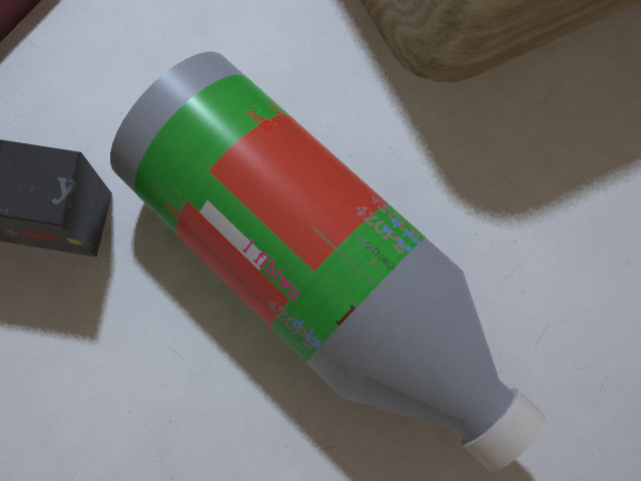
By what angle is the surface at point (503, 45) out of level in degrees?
90°
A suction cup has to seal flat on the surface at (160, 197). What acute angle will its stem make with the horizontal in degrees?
28°
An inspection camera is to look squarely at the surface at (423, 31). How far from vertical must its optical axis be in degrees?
90°
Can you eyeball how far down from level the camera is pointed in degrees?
75°
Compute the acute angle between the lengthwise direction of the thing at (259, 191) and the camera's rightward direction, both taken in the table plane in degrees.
44°
